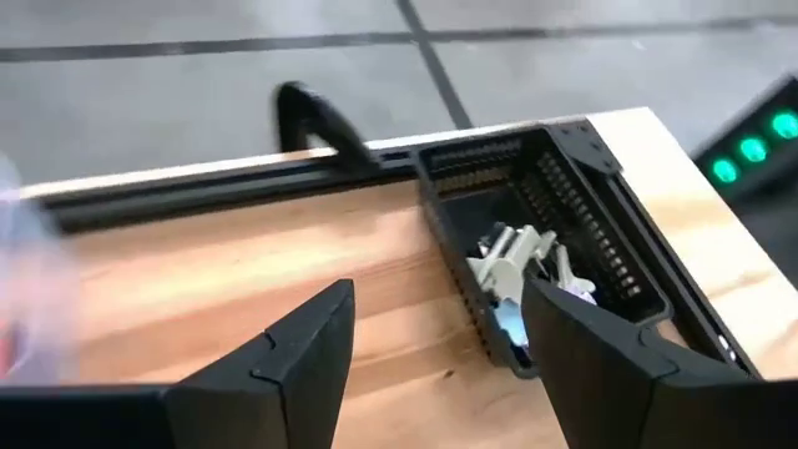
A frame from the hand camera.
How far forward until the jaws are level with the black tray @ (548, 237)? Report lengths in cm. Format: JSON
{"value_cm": 15.8}
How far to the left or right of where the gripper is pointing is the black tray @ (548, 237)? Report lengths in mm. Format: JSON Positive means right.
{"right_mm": 85}
